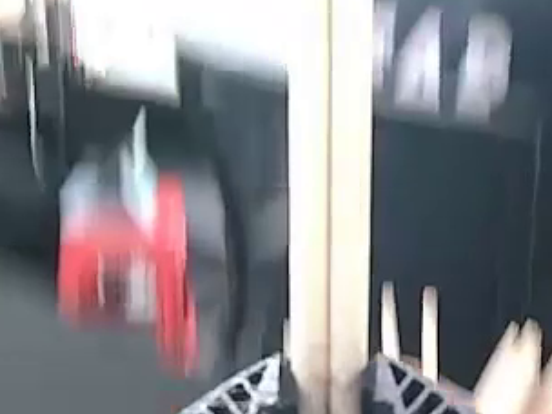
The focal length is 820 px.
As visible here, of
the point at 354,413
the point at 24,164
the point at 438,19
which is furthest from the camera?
the point at 24,164

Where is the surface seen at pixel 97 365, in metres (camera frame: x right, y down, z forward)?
(-0.129, 0.117, 0.627)

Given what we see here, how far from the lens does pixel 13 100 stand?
82.34 inches

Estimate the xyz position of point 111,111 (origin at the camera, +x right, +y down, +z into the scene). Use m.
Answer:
(-0.396, -0.232, 2.120)

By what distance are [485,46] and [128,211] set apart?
3.556 feet

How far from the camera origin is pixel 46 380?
60.3cm

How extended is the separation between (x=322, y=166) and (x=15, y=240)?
182.3 centimetres

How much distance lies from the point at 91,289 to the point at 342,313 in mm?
1610

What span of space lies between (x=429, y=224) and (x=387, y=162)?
0.077 m

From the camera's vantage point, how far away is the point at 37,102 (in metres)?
2.099

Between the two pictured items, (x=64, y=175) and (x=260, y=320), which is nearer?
(x=260, y=320)

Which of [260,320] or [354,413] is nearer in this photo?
[354,413]

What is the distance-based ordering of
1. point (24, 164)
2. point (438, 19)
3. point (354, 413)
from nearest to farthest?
point (354, 413) < point (438, 19) < point (24, 164)

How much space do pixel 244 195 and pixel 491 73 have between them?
325 millimetres

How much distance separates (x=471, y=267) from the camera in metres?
0.817

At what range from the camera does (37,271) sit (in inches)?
74.48

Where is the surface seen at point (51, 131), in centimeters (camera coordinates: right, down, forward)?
(-53.2, -17.9, 211.0)

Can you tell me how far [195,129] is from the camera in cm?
98.8

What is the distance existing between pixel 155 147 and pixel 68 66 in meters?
0.316

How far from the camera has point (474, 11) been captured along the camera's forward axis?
0.808 meters

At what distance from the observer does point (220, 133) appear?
37.60 inches

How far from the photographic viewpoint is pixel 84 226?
1.700 m
